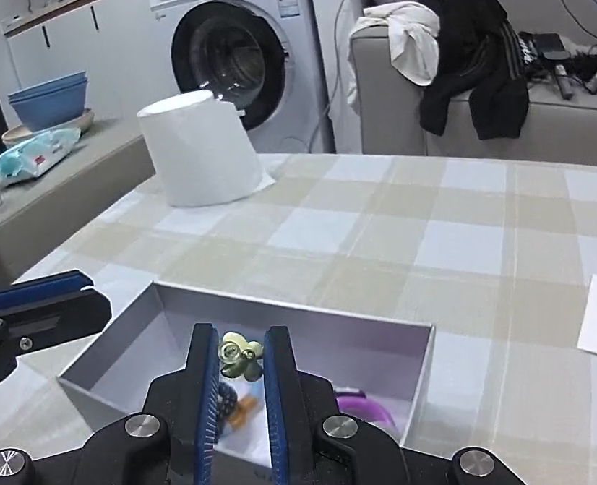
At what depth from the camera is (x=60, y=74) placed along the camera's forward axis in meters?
1.83

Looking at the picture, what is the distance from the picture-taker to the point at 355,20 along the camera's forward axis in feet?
4.10

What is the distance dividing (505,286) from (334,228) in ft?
0.57

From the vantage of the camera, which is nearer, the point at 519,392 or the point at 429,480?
the point at 429,480

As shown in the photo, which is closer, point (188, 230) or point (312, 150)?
point (188, 230)

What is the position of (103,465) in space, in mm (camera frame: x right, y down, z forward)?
(-32, 39, 65)

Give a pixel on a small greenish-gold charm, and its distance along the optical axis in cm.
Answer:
(240,355), 13.1 cm

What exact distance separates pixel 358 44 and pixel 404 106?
0.655ft

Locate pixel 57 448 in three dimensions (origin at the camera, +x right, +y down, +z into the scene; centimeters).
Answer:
(-15.3, 13.8, 23.8)

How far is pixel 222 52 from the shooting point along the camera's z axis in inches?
57.69

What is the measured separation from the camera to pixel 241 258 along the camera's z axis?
16.05 inches

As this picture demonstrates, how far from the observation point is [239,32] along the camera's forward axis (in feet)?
4.46

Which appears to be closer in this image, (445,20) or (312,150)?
(445,20)

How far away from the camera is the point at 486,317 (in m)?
0.30

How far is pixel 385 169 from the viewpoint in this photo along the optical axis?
0.53m

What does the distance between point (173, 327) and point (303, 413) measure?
0.775 ft

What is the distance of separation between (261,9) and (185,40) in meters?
0.31

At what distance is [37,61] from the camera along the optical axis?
184.3 centimetres
